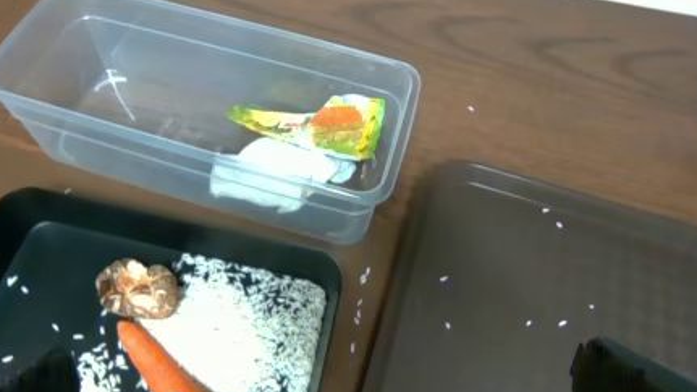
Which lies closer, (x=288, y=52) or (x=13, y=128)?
(x=288, y=52)

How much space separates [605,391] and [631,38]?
2.017 feet

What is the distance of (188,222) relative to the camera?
394 millimetres

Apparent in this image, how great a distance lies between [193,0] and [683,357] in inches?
22.47

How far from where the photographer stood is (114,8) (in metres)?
0.443

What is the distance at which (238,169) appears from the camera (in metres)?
0.357

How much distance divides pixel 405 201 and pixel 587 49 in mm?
296

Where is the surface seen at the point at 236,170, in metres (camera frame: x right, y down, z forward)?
(-0.078, -0.017, 0.361)

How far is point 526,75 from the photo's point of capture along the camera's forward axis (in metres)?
0.554

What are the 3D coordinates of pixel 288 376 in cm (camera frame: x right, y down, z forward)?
(-4.4, 12.9, 37.9)

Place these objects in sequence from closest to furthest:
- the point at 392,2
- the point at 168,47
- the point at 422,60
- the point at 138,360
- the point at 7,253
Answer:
the point at 138,360 → the point at 7,253 → the point at 168,47 → the point at 422,60 → the point at 392,2

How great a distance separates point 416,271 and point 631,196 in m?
0.221

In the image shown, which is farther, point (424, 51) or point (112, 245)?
point (424, 51)

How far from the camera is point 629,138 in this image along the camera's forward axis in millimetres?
524

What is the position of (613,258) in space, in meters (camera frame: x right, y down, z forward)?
(0.223, 0.052, 0.452)

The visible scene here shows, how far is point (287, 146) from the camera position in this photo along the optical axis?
1.474ft

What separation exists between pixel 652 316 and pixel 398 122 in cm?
25.7

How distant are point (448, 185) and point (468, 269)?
79mm

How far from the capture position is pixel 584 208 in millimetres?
470

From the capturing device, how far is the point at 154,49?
18.49 inches

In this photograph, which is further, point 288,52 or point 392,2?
point 392,2

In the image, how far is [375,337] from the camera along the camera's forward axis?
15.85 inches

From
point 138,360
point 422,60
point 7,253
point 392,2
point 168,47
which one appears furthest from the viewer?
point 392,2
